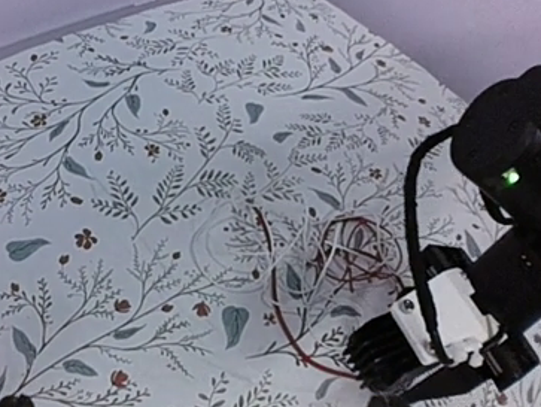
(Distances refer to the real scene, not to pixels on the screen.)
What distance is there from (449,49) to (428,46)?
3.4 centimetres

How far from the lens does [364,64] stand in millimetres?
606

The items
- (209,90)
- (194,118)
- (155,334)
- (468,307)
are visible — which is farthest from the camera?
(209,90)

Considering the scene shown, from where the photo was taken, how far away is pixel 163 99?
1.543 ft

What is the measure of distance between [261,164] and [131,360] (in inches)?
8.35

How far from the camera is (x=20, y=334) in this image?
0.299m

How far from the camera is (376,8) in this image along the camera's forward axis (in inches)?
27.96

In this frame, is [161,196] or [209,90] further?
[209,90]

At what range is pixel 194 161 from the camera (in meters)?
0.433

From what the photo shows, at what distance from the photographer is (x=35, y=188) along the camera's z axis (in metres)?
0.369

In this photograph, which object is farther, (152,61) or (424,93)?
(424,93)

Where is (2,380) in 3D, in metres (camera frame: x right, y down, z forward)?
(-0.165, 0.116, 0.276)

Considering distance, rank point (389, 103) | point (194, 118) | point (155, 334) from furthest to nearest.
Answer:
1. point (389, 103)
2. point (194, 118)
3. point (155, 334)

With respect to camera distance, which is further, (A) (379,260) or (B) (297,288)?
(A) (379,260)

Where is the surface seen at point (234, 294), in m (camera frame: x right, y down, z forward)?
(-0.025, 0.066, 0.367)

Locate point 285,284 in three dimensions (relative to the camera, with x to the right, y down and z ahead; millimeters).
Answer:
(12, 61, 384)

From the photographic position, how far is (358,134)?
20.40 inches

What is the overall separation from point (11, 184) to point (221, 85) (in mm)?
236

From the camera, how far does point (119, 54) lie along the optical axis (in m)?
0.495

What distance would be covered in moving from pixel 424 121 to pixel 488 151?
0.347 meters

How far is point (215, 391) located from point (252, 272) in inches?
3.89

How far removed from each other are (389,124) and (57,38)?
0.372 meters

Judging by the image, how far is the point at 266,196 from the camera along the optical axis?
0.432 metres
